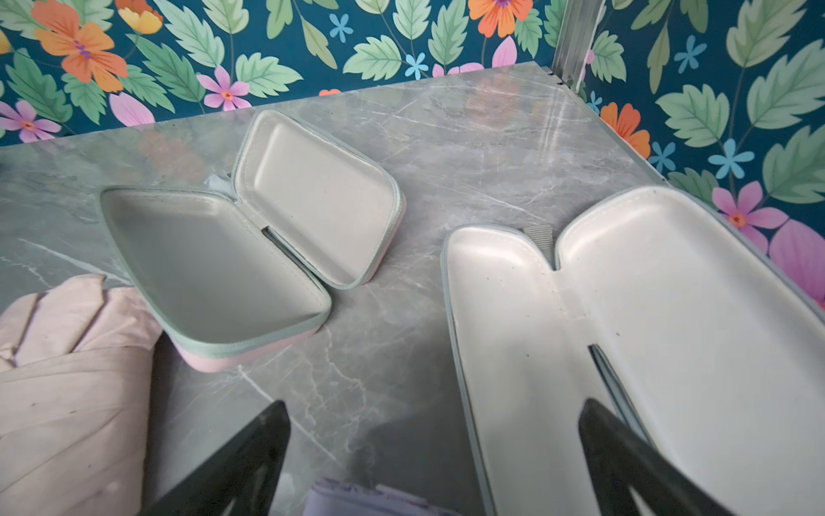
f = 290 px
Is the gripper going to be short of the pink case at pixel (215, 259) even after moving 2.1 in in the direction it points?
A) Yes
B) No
A
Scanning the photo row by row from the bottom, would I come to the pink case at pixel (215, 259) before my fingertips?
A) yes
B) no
B
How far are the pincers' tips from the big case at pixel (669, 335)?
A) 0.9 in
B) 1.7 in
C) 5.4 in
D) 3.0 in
C
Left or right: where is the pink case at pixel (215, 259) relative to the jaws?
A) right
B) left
B
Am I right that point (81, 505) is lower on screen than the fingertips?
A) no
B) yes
B
